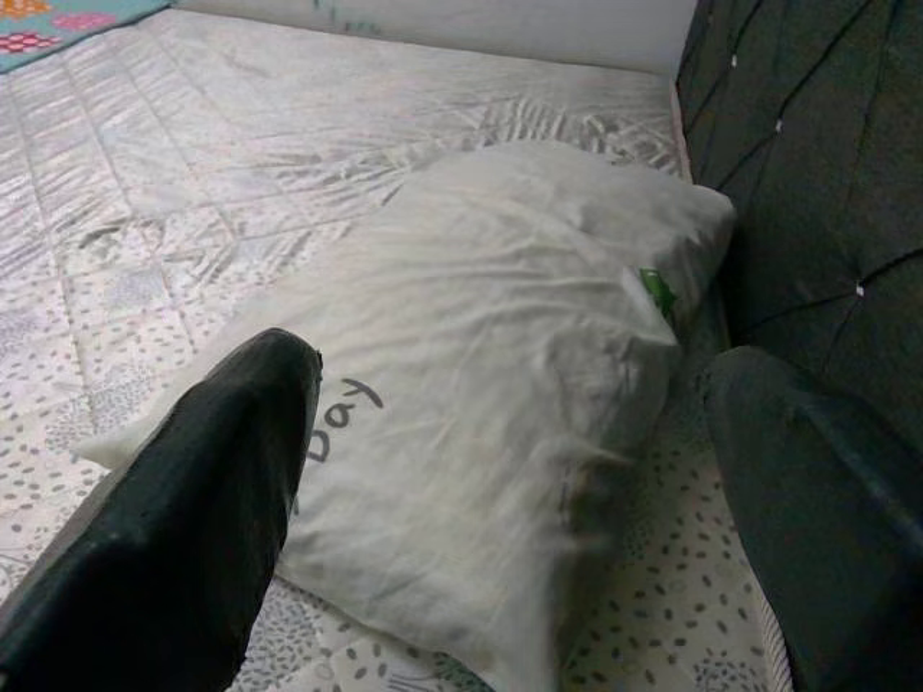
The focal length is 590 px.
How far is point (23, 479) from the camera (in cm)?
46.1
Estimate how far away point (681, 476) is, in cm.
50.1
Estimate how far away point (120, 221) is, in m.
0.735
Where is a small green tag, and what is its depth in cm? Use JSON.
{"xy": [665, 299], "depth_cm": 47.9}
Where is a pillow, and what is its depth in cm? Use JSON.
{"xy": [488, 327], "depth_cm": 39.8}
